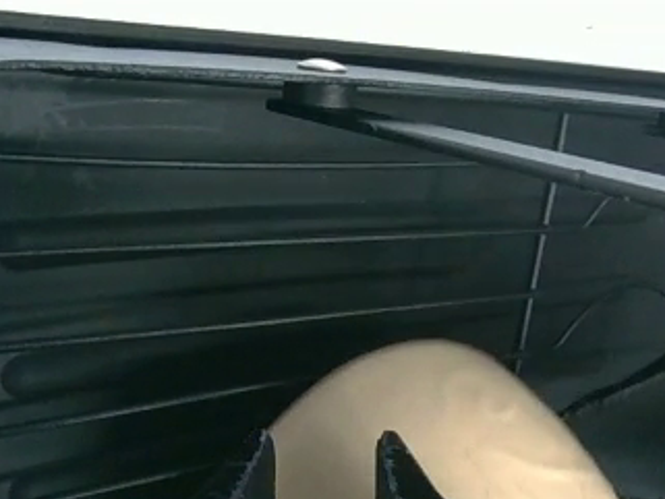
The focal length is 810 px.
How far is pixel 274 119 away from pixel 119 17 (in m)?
0.043

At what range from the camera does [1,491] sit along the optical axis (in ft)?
0.621

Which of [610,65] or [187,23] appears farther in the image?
[610,65]

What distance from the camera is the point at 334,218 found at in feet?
0.713

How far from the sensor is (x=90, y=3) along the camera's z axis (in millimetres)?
196

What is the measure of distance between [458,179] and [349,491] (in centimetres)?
10.7

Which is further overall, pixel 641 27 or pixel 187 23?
pixel 641 27

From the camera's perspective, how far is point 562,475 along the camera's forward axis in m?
0.162

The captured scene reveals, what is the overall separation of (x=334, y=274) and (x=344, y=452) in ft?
0.229

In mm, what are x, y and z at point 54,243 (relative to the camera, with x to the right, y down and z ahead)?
(-61, -1, 182)

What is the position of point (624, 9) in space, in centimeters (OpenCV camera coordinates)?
(10.1, -8.2, 28.5)

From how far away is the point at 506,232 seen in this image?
24.5 centimetres

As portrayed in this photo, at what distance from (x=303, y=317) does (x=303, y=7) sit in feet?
0.271

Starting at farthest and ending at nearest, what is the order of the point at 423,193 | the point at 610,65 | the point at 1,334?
the point at 610,65 → the point at 423,193 → the point at 1,334

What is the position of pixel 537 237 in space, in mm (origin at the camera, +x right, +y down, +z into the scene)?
(66, -4, 260)

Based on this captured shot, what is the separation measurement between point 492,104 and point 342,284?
6.4cm

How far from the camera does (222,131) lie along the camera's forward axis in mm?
196

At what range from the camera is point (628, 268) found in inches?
11.41

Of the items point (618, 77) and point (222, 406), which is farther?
point (618, 77)

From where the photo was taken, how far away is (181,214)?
19.6cm

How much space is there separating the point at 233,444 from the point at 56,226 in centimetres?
7.8

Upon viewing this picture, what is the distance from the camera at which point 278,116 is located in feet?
0.661

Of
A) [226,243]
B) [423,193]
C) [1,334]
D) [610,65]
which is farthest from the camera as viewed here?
[610,65]
